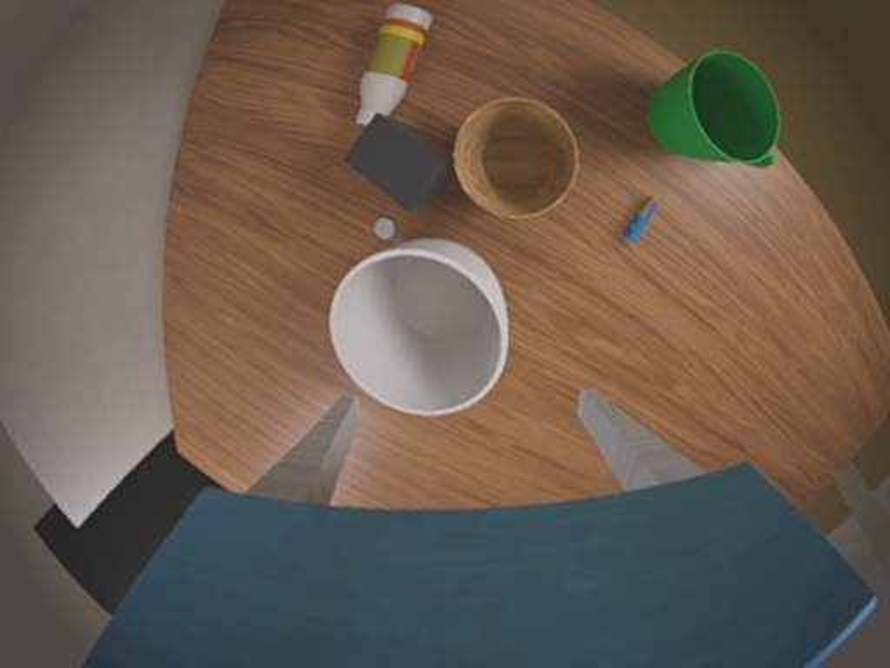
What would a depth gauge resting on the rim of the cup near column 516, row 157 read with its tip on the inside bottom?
7.8 cm.
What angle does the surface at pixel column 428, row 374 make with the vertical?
8°.
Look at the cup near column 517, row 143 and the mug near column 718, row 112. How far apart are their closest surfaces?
9.0 cm.
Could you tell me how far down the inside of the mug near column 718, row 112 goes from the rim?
10.4 cm.
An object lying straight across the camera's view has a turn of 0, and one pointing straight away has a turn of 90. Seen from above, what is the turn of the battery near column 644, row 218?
63°.
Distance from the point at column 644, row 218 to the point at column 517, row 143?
14.0 cm.
